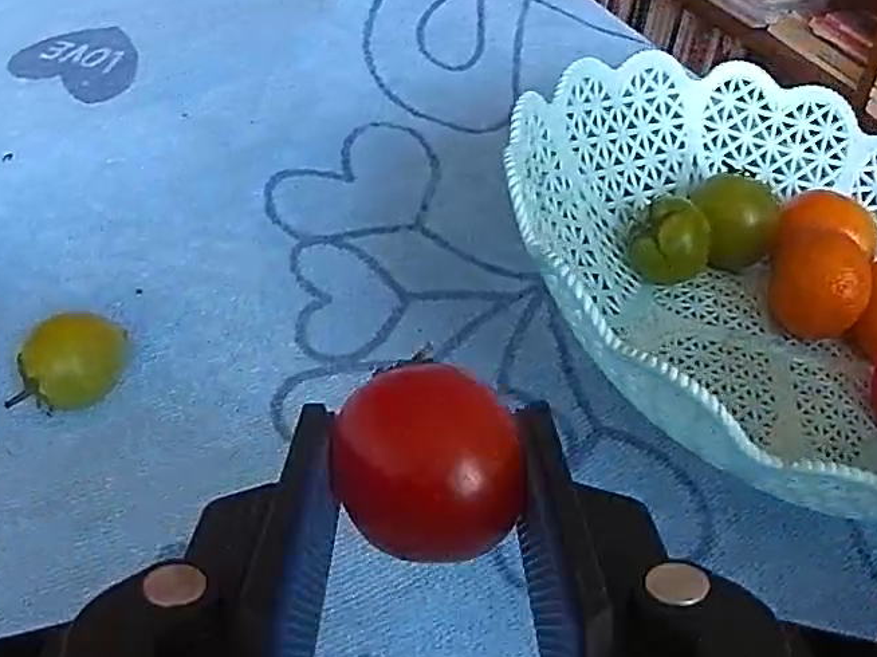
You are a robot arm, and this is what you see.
Q: Is the blue cloth at pixel (73,61)'s pixel x-coordinate greater than half the image width? Format: JSON
A: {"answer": "no"}
Q: Panning which way, left or right, would be a mistake if you want the blue cloth at pixel (73,61) centred in the shot? Format: JSON
A: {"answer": "right"}
